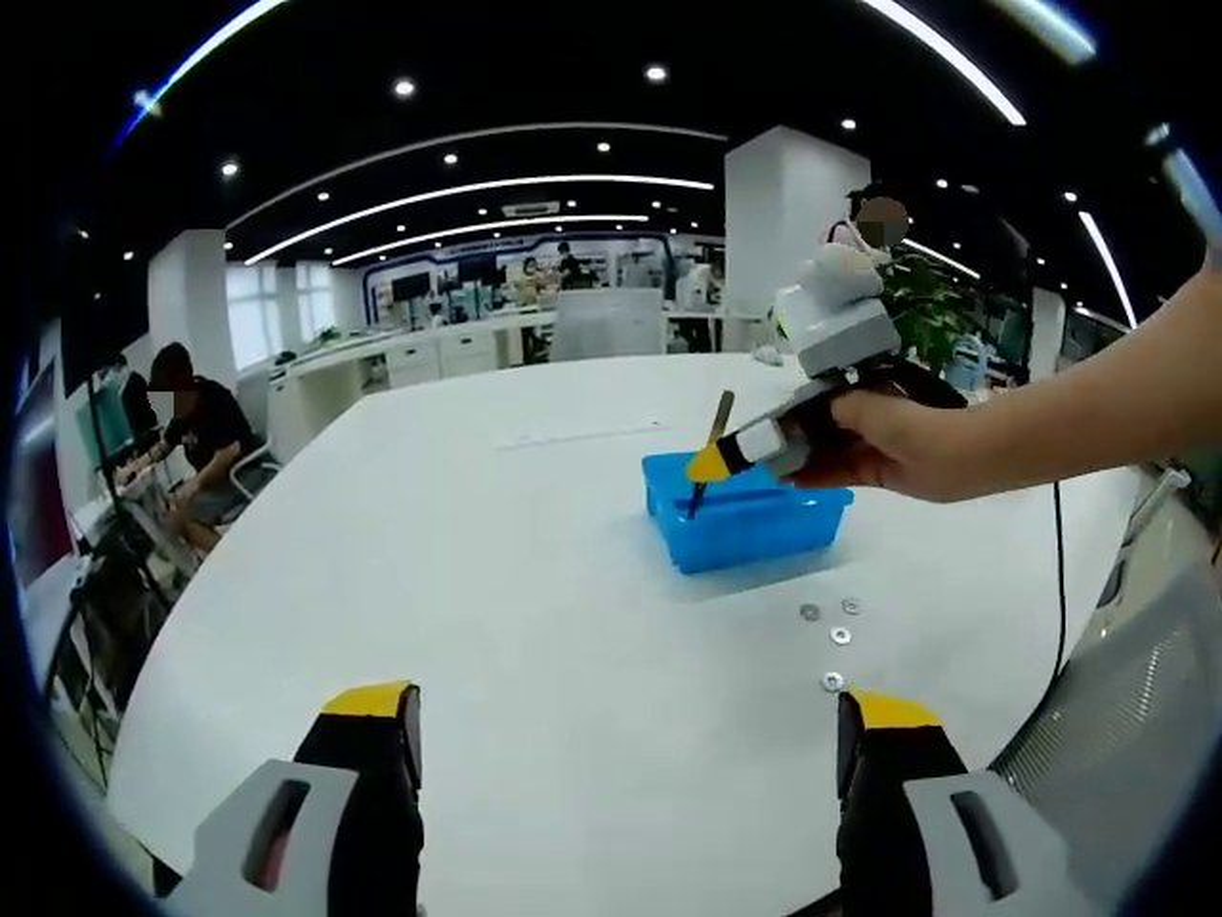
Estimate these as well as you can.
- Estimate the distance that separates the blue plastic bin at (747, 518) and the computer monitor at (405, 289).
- 4.913 m
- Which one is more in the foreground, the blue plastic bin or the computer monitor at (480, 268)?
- the blue plastic bin
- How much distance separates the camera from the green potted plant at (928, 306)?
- 0.537 m
